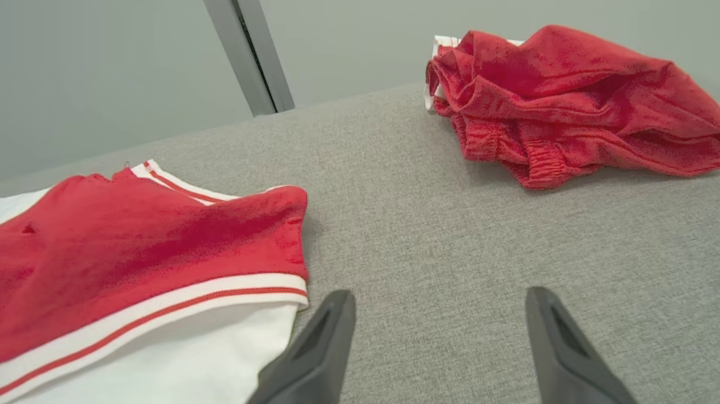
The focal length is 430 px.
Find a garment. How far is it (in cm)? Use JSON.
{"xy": [562, 105], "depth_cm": 22.8}
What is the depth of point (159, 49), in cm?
64.1
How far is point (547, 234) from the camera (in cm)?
22.5
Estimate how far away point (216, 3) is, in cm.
61.9
